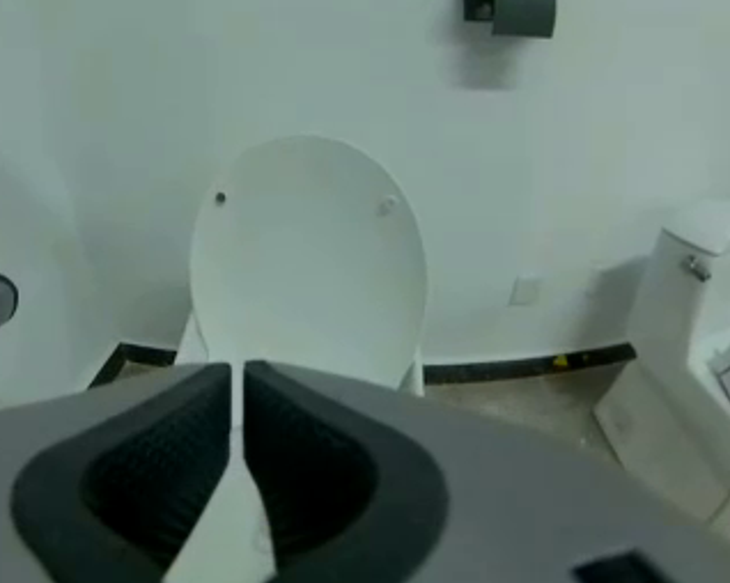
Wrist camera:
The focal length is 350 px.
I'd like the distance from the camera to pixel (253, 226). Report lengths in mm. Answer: approximately 492 mm
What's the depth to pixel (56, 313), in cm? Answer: approximately 69.9 cm
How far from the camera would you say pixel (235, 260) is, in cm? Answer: approximately 51.2 cm
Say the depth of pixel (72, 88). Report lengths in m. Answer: approximately 0.521 m
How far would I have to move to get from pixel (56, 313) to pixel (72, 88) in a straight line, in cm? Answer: approximately 61.8 cm
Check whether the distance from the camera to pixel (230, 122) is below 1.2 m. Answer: yes
